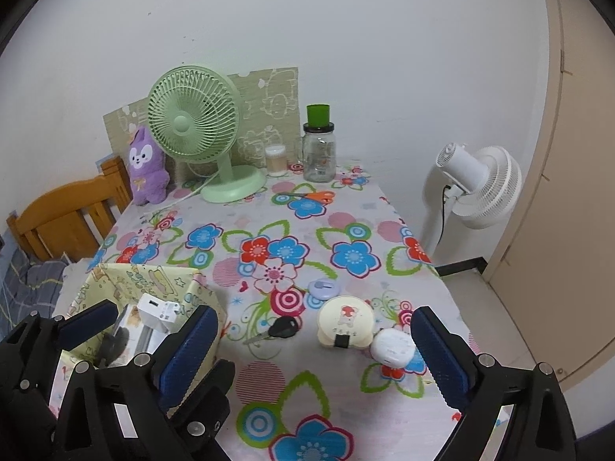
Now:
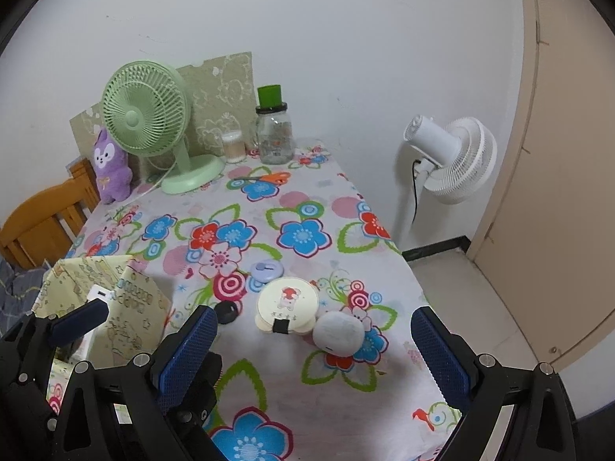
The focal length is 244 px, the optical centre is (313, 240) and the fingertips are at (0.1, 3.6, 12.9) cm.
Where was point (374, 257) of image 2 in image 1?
[419, 280]
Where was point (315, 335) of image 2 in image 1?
[373, 349]
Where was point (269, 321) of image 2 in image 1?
[331, 337]
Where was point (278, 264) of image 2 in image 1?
[335, 283]
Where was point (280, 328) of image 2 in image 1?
[341, 343]
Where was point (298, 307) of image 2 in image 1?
[357, 323]
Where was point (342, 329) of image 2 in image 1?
[398, 344]
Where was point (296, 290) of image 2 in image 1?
[354, 308]
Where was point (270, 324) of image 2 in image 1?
[332, 339]
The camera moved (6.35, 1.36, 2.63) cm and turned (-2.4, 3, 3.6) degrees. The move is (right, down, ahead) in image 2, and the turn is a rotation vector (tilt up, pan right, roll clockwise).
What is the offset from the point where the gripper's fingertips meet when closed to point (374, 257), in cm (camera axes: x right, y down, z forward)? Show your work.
Same point in image 1: (419, 280)
Lens distortion: too large to triangulate
Estimated depth ~ 33.3 cm
Right of the camera ~ 8.6 cm
Down from the camera ~ 2.5 cm
Offset = (right, down, depth) - fingertips = (8.6, 2.5, 33.3) - (0.1, 3.6, 12.9) = (8.5, -1.1, 20.4) cm
Between the fingers? no
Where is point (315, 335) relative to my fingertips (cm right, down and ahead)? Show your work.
Same point in image 1: (373, 349)
Lens distortion: too large to triangulate
Estimated depth ~ 24.0 cm
Right of the camera ~ 0.2 cm
Down from the camera ~ 9.9 cm
Offset = (right, down, depth) - fingertips = (0.2, 9.9, 24.0) - (0.1, 3.6, 12.9) = (0.1, 6.3, 11.1) cm
Between the fingers? no
